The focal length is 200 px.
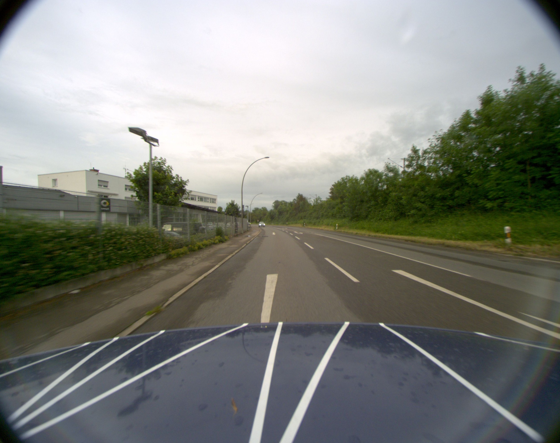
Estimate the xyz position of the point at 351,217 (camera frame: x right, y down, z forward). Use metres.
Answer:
(9.83, -0.80, 27.31)

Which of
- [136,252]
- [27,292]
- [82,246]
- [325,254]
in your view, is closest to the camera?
[27,292]

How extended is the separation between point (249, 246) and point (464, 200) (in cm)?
1480

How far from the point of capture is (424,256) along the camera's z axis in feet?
26.6

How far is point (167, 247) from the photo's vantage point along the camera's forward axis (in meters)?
7.89

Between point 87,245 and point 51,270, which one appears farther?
point 87,245

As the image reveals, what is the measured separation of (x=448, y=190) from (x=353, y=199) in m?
15.4

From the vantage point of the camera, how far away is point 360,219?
1032 inches

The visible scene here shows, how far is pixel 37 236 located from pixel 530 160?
20.1 m

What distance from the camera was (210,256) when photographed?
933 cm

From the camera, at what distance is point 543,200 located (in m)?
9.62

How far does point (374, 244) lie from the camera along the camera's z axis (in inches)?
478

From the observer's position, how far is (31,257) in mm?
3450

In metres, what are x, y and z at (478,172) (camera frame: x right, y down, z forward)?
(11.80, -3.03, 11.75)

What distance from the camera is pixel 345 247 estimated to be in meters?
11.1

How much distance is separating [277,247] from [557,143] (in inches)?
559

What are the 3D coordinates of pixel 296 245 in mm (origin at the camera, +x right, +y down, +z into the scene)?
(1019, 1432, 13047)

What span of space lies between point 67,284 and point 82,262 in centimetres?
53

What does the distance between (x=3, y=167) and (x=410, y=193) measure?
3474cm

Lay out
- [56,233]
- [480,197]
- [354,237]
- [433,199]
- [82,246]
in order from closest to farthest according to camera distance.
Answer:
1. [56,233]
2. [82,246]
3. [480,197]
4. [433,199]
5. [354,237]

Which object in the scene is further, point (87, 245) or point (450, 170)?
point (450, 170)

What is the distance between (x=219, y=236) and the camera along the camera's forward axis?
1459 centimetres

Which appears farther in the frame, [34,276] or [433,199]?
[433,199]
